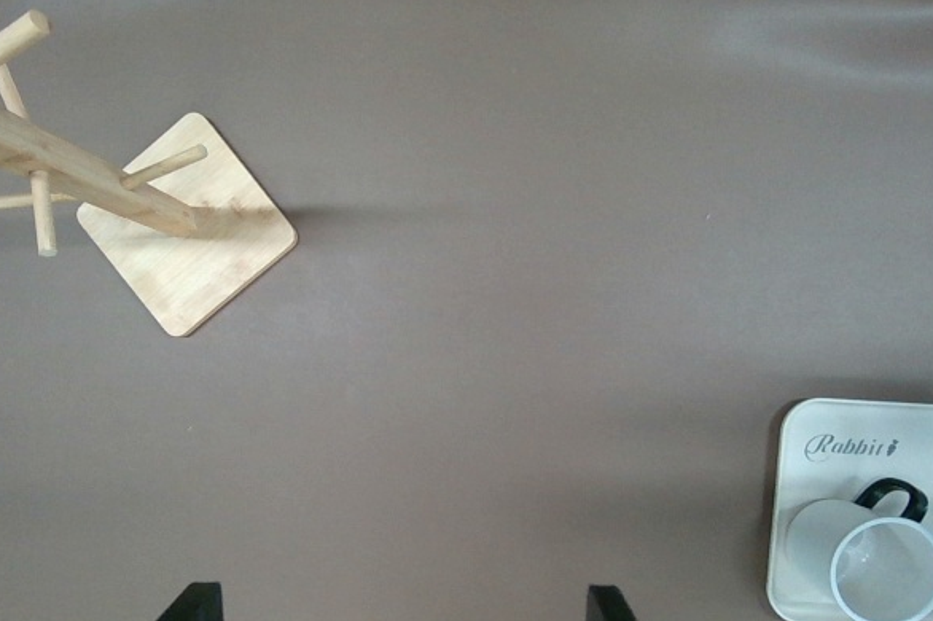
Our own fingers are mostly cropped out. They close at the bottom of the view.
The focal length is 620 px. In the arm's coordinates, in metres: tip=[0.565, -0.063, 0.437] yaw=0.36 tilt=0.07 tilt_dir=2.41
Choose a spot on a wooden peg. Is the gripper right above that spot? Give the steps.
Wooden peg: at (32, 27)
Where the gripper would land: (449, 438)
Error right in the image ~ -0.165 m
Error up in the image ~ 0.218 m
Image right, in the arm's axes = (cos(yaw), sin(yaw)) = (cos(0.36), sin(0.36)) = (0.936, 0.352)
Image up, in the arm's axes = (-sin(yaw), cos(yaw)) = (-0.352, 0.936)
Move = error right * image right + error up * image up = -0.165 * (0.936, 0.352) + 0.218 * (-0.352, 0.936) = (-0.231, 0.146) m
Target = tip + move = (0.565, -0.063) + (-0.231, 0.146) = (0.334, 0.083) m
Length of the move = sqrt((-0.231)**2 + 0.146**2) = 0.273 m
Lined up (within 0.02 m)? 0.273 >= 0.02, so no
